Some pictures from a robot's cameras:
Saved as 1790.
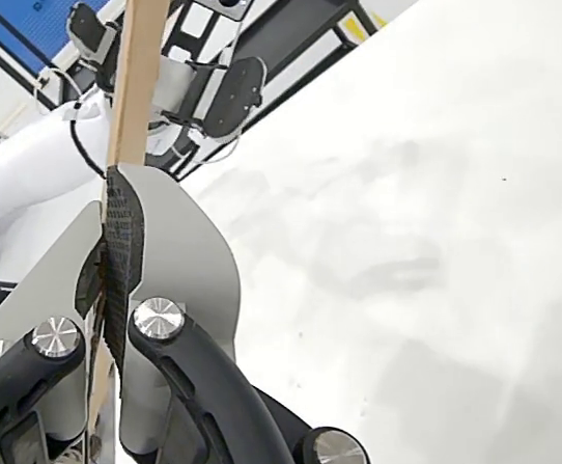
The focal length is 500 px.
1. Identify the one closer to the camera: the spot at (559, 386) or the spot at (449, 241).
the spot at (559, 386)
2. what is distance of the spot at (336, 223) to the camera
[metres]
approximately 0.494 metres
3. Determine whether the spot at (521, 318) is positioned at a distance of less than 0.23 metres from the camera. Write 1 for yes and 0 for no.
0
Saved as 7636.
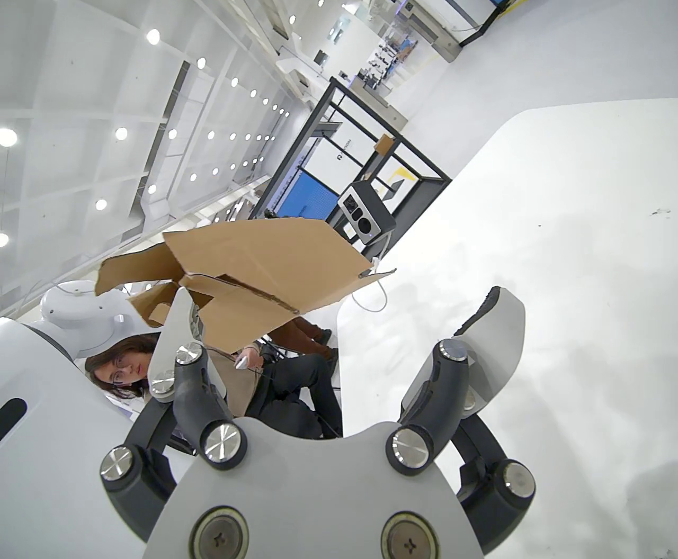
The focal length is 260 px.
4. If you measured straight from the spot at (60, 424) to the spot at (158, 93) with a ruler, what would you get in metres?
approximately 5.021 metres
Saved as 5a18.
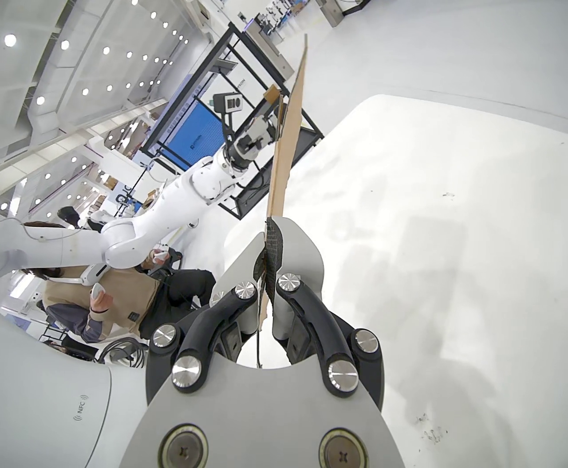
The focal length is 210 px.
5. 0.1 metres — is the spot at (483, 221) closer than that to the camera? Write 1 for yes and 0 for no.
0
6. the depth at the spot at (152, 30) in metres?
approximately 4.457 metres
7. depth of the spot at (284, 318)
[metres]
approximately 0.088 metres
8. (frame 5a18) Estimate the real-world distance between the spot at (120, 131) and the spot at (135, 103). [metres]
approximately 0.878 metres
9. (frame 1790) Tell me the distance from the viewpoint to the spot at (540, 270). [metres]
approximately 0.374 metres
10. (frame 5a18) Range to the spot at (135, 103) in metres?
approximately 5.138 metres
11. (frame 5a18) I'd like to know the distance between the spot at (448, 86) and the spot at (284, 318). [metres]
approximately 1.662 metres
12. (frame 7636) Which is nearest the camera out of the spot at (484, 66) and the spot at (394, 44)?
the spot at (484, 66)
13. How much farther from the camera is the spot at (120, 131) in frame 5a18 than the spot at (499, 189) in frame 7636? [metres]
4.527 metres
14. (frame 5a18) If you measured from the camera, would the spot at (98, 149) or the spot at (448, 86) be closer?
the spot at (448, 86)
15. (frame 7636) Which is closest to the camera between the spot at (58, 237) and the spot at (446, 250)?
the spot at (446, 250)
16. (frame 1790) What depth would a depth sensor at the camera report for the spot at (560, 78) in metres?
approximately 0.442 metres
